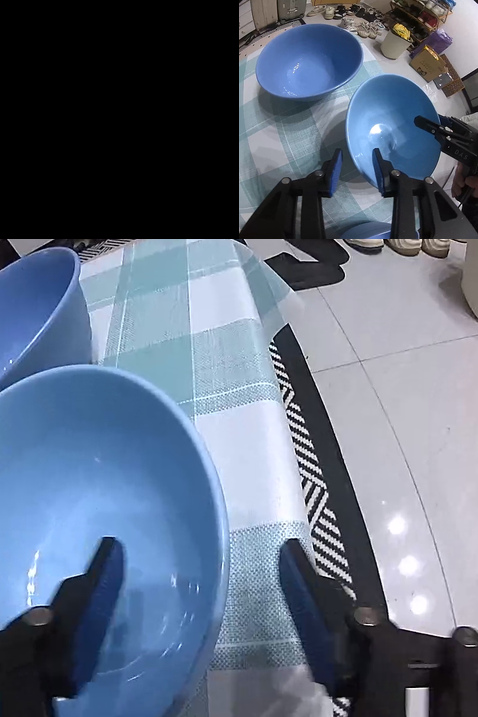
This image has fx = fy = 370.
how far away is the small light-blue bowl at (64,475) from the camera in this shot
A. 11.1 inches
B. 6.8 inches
B. 6.8 inches
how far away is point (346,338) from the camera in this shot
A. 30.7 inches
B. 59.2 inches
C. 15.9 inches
A. 30.7 inches
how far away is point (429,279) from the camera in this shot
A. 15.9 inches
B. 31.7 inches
B. 31.7 inches
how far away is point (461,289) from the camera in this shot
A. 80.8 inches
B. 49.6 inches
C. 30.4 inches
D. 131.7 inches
C. 30.4 inches
